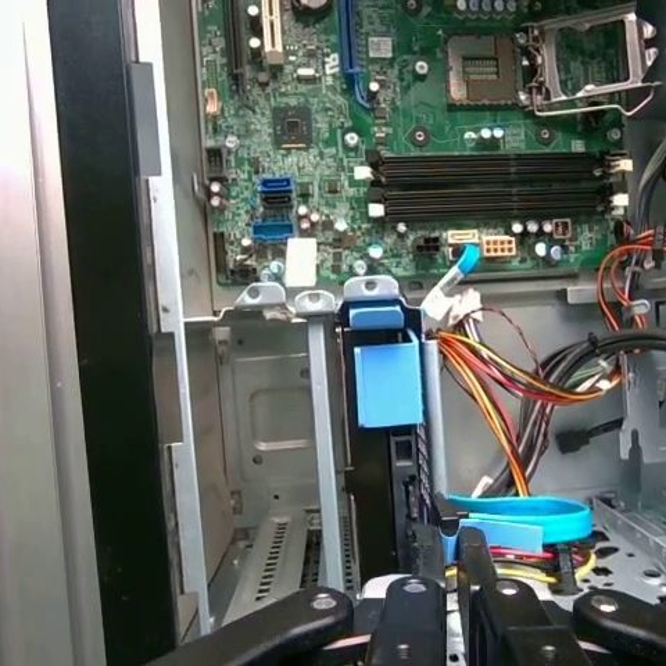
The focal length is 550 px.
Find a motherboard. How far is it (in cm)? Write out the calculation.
Pixel: (371, 131)
Edges: (206, 142), (622, 142)
Apparent span = 622 - 206 = 416 px
True span ≈ 24.1 cm
Depth = focal length · true span / apparent span = 550 · 24.1 / 416 = 31.9 cm
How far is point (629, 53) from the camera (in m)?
0.306
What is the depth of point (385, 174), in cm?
30.5
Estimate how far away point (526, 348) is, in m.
0.338
